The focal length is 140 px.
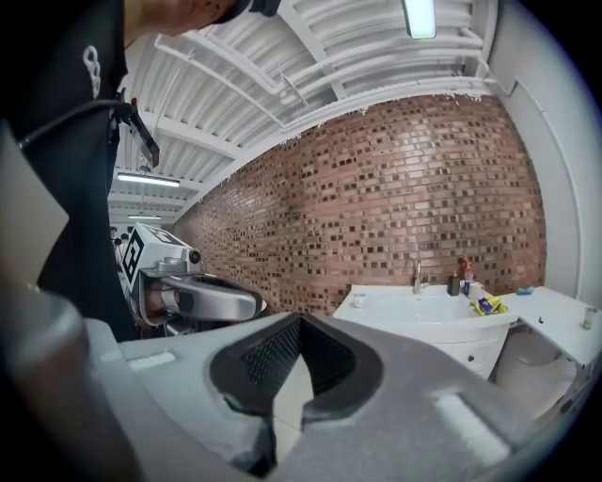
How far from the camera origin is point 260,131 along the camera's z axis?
1.819m

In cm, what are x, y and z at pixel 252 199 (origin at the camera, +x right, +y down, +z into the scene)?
(-67.2, -56.9, 183.2)

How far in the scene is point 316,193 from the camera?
52.13 inches

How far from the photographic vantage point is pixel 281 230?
155.5 cm

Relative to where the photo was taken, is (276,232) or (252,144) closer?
(276,232)

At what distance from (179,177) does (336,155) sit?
3511 millimetres

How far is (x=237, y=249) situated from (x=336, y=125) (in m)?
2.023

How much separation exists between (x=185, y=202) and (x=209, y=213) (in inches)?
89.97

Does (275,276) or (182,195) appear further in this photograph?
(182,195)

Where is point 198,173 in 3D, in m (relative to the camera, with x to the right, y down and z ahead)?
(-2.340, -1.527, 2.628)

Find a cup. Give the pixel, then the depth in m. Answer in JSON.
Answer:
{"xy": [357, 300], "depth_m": 0.792}

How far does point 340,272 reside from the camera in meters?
1.204

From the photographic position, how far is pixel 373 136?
3.320ft

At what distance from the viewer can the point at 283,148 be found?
60.92 inches

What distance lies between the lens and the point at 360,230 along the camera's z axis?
111.2cm

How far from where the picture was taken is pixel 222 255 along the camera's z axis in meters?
2.276

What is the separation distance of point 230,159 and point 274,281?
7.767ft

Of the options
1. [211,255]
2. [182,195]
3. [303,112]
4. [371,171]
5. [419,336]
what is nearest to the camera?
[419,336]
